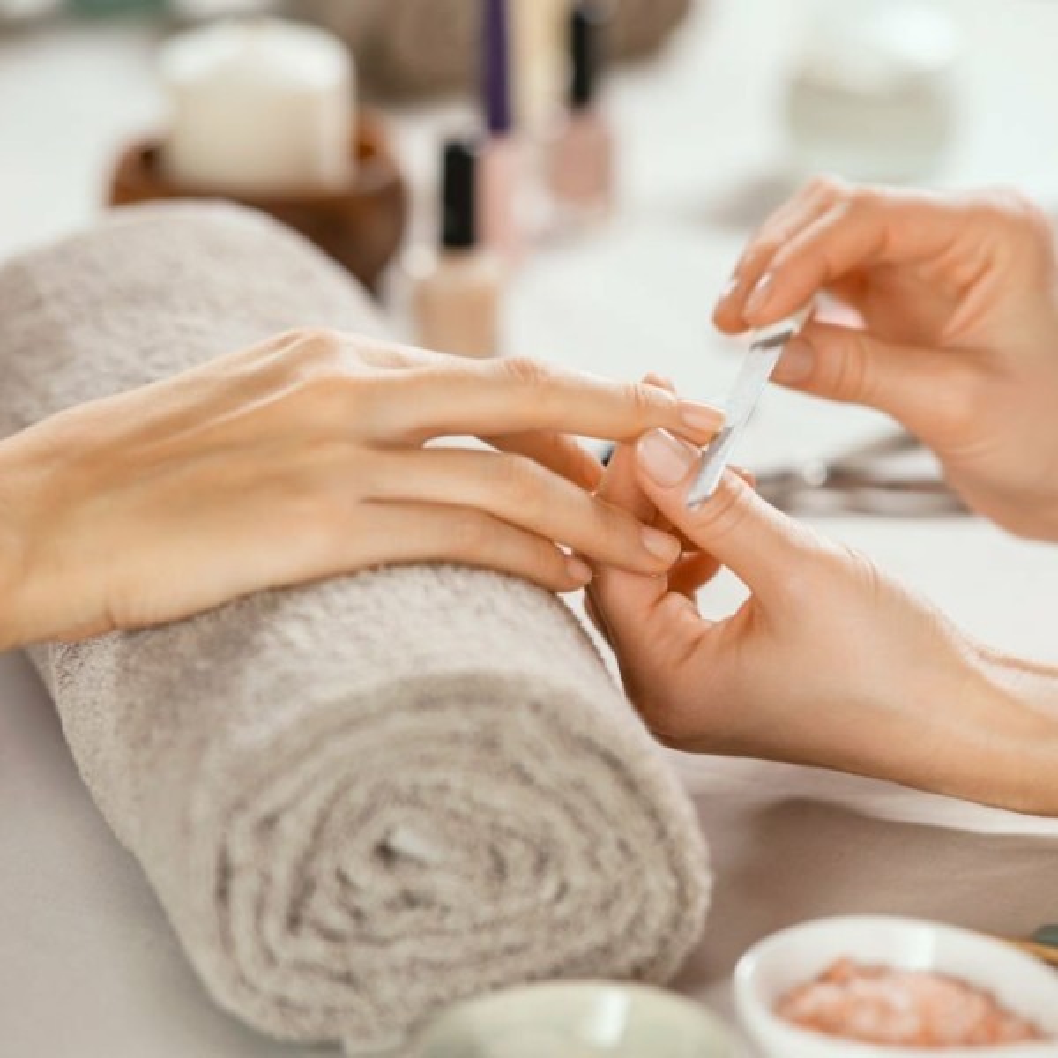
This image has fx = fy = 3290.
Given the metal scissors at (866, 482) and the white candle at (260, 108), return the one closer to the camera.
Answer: The metal scissors.
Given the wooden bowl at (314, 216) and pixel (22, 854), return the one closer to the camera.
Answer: Pixel (22, 854).
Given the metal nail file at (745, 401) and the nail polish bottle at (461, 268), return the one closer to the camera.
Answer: The metal nail file.
